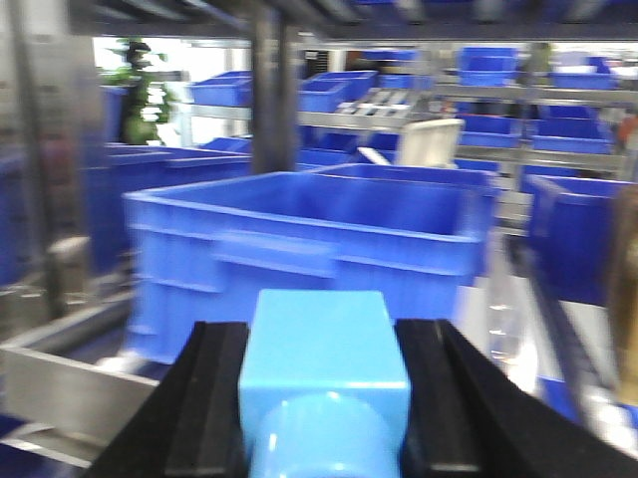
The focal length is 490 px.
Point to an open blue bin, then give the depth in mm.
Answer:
(309,239), 420 mm

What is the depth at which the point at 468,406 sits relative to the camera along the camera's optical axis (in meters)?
0.093

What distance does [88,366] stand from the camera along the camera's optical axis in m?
0.433

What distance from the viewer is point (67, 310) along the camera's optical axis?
1.862 feet

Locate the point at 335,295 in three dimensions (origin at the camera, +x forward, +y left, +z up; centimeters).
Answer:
(12.7, -0.4, -1.8)

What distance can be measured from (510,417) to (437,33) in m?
1.153

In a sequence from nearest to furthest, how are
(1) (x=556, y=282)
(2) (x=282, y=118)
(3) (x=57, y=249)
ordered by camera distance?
1. (3) (x=57, y=249)
2. (1) (x=556, y=282)
3. (2) (x=282, y=118)

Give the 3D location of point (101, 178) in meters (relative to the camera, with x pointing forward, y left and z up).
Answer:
(0.611, 0.265, 0.056)

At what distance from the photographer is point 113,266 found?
649 millimetres

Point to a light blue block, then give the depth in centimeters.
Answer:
(324, 368), 9.7 centimeters

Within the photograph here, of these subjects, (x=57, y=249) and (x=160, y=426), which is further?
(x=57, y=249)

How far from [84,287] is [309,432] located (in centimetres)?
57.9

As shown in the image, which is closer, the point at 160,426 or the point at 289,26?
the point at 160,426

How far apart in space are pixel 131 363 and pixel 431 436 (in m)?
0.472

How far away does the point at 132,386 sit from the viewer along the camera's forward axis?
0.417 m

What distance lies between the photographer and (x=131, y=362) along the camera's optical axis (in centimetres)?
49.9

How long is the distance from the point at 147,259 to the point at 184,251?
4.3cm

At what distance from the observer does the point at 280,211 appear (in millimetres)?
843

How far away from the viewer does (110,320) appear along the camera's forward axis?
574mm
